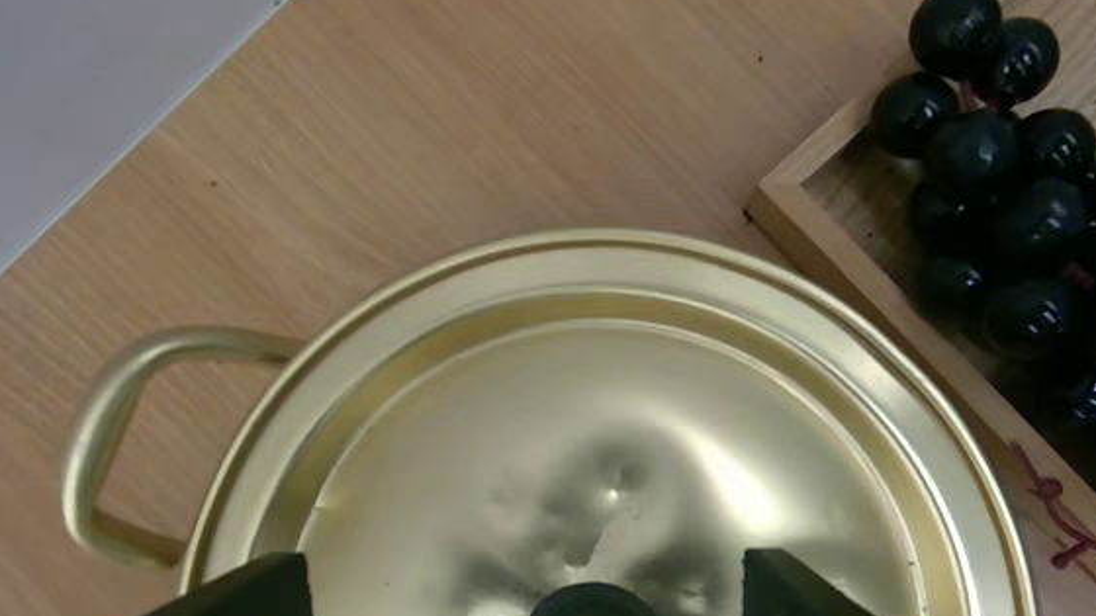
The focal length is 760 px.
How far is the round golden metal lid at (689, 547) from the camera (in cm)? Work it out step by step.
Actual size ≈ 16.4 cm
Edges: (192, 547), (1018, 547)
Apparent size = 1018 − 192 = 826 px
Depth = focal length × actual size / apparent size = 760 × 16.4 / 826 = 15.1 cm
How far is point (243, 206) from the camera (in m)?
0.235
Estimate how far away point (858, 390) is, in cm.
15.0
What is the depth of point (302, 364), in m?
0.154
